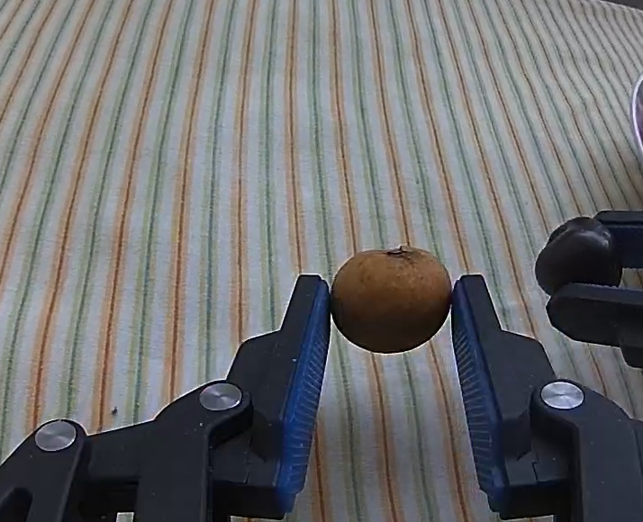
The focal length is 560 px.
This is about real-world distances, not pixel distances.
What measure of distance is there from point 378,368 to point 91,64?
0.503ft

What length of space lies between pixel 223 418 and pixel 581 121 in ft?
0.72

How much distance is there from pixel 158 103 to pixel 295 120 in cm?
5.1

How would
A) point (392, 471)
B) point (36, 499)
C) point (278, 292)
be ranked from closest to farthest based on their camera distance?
point (36, 499)
point (392, 471)
point (278, 292)

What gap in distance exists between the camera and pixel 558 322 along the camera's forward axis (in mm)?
137

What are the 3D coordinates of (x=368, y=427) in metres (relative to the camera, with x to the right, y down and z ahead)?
(0.012, 0.046, 0.146)

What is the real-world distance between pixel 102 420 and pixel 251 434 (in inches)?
2.73

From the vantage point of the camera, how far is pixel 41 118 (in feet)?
0.57

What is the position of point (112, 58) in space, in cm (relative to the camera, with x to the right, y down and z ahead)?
(-8.4, -7.5, 19.6)

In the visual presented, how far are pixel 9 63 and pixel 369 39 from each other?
0.512 ft

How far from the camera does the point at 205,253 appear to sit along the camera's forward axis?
0.538 feet

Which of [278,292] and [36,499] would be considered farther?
[278,292]

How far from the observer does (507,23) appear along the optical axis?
0.26 m

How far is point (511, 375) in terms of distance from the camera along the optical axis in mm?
90

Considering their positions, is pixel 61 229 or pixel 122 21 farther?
pixel 122 21

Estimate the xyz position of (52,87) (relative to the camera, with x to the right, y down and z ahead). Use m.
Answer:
(-0.103, -0.059, 0.183)

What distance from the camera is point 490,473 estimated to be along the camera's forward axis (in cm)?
7.8

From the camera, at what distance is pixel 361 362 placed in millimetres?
156

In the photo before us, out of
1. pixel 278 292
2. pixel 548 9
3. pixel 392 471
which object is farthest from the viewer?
pixel 548 9

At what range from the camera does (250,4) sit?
226mm

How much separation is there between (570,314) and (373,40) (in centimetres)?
15.5

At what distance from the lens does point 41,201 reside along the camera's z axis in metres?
0.16

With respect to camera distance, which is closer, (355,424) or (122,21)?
(355,424)
